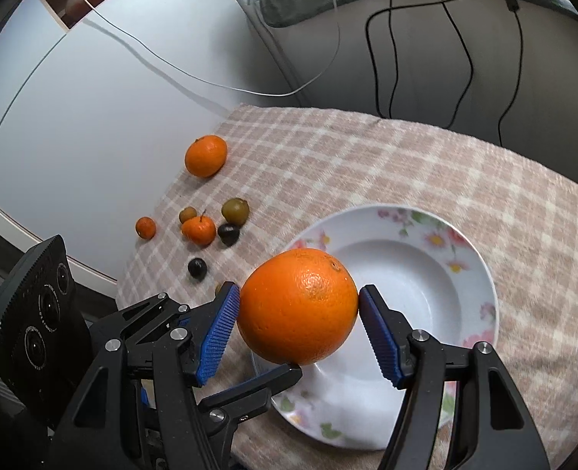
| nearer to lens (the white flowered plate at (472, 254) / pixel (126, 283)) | the white flowered plate at (472, 254) |
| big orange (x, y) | (295, 304) |
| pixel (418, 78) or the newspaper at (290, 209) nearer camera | newspaper not found |
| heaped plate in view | no |
